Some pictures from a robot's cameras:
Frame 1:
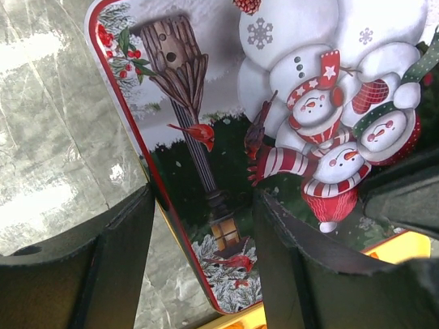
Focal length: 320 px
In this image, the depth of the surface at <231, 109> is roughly 13.1 cm.
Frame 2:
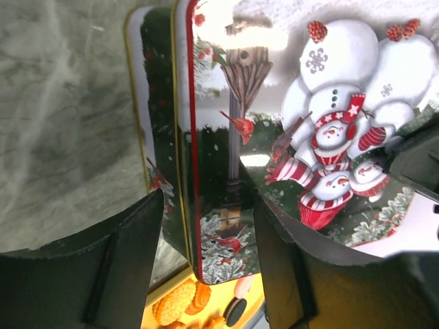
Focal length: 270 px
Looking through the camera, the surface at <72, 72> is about 13.1 cm away.
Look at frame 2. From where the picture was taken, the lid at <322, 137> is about 14.3 cm away.
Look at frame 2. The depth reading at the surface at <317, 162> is 15.0 cm.
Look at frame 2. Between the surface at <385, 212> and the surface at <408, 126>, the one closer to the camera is the surface at <408, 126>.
